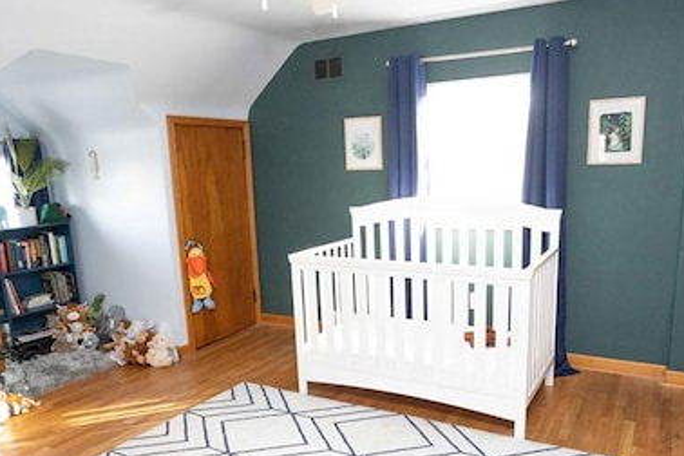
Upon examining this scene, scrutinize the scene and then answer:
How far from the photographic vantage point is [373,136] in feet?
13.7

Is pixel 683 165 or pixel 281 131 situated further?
pixel 281 131

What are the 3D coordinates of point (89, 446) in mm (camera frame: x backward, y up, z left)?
(-2791, -1150, 1320)

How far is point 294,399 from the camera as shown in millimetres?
3230

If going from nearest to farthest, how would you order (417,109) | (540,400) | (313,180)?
(540,400), (417,109), (313,180)

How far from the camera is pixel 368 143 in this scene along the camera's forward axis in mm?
4197

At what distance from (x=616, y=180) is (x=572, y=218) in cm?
34

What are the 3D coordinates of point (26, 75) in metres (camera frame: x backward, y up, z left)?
(-3.96, 1.03, 2.16)

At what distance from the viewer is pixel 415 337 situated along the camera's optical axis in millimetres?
2895

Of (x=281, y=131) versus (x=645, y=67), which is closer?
(x=645, y=67)

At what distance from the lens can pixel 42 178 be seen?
4.43m

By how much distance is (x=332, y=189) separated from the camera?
442cm

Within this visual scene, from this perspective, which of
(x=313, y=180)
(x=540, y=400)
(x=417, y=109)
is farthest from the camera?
(x=313, y=180)

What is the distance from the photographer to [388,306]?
294cm

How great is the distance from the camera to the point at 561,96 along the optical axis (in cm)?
334

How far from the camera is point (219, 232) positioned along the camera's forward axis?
4.55 m

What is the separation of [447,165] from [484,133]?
334mm

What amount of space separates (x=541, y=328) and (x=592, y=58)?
169 centimetres

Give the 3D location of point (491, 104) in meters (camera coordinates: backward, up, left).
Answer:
(-3.73, 0.83, -1.03)

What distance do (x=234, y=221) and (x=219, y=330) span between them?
0.94 metres

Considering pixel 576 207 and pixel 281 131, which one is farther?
pixel 281 131

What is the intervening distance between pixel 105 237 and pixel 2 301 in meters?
0.91

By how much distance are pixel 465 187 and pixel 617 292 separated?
1.24 meters
